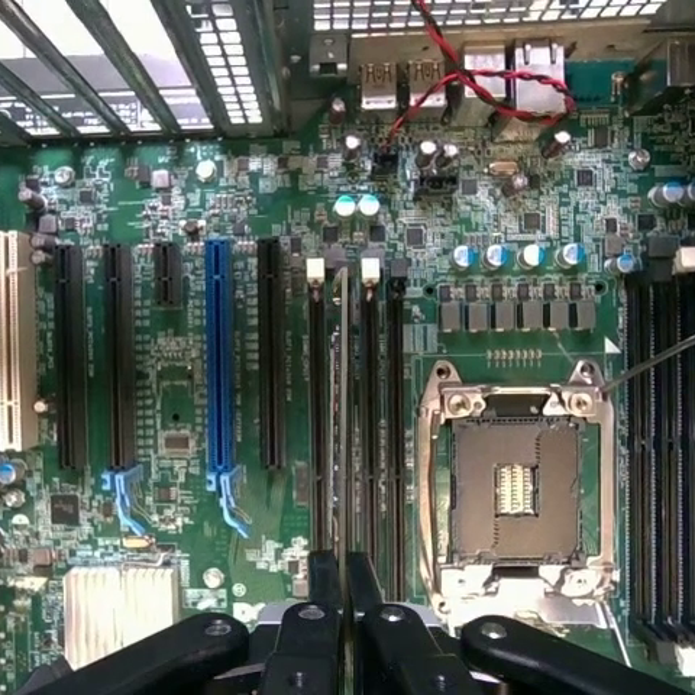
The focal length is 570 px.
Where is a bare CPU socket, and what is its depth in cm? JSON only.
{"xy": [513, 487], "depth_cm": 22.5}
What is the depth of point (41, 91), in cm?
18.9
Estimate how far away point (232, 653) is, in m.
0.089
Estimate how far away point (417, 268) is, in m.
0.227
